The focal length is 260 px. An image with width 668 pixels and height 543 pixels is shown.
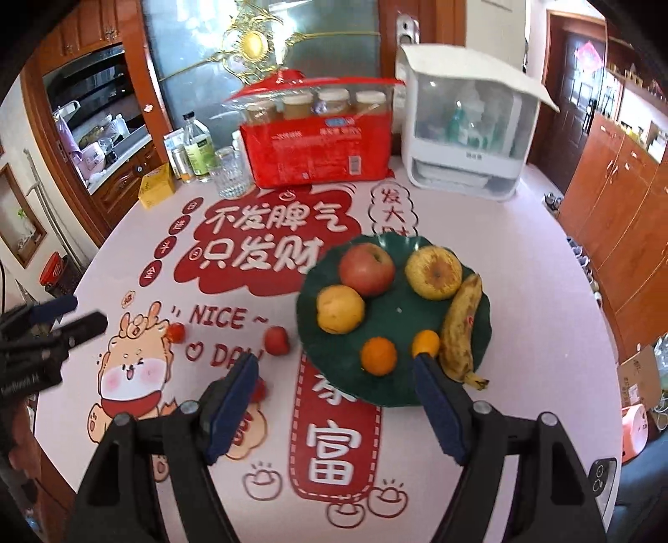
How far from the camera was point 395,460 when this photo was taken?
0.694 ft

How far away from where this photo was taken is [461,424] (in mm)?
67

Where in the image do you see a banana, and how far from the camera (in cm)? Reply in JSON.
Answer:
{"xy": [461, 331], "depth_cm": 24.8}

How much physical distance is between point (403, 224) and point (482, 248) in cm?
14.2

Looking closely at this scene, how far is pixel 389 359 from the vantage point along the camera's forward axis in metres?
0.244

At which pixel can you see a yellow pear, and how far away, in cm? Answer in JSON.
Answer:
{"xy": [433, 271], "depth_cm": 28.0}

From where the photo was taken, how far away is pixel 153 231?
0.467 m

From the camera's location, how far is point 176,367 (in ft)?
0.925

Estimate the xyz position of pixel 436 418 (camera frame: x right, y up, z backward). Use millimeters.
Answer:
(39, -50, -83)

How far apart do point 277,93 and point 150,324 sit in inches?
17.54

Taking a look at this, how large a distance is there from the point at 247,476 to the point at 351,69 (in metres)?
0.745

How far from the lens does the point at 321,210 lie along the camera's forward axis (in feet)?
1.453

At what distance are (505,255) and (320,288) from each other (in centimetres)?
31.3

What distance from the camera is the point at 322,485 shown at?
0.200 m

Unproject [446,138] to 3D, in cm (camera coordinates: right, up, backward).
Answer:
(19.9, 26.7, -36.9)

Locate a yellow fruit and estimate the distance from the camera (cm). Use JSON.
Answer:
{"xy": [340, 308], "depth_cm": 26.3}

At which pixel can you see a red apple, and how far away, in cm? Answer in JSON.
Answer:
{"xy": [366, 269], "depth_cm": 28.5}

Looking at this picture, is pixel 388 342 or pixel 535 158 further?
pixel 535 158

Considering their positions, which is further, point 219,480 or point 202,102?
point 202,102

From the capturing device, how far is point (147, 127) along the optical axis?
1.631 ft

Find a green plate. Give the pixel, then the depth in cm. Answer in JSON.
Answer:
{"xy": [401, 317], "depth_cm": 30.0}

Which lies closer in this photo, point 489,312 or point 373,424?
point 373,424
